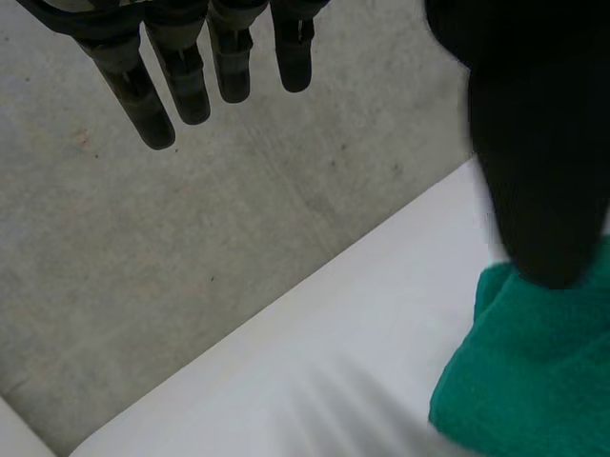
Question: Where along the depth axis is the surface at (30, 193), counting from the camera? Roughly is fine.
Answer: 58 cm

Question: Give me the depth of the surface at (339, 283). Roughly is fine.
Answer: 58 cm

Question: Please report the distance between the lens and the surface at (115, 173). Roughly is fine.
Answer: 61 cm

Question: Could you estimate how far the surface at (321, 291) is from the camera? Roughly is fine.
Answer: 59 cm

Question: Find the distance between the surface at (32, 187) and the camera. Roughly is fine.
Answer: 58 cm

